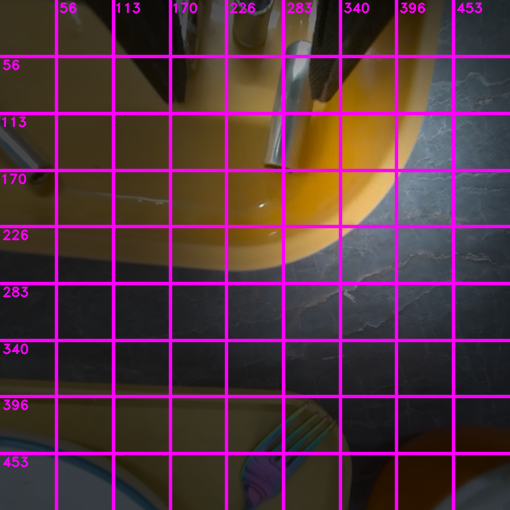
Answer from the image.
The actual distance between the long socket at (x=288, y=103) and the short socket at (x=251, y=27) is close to 33 mm.
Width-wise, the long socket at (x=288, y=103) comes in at 16 mm.
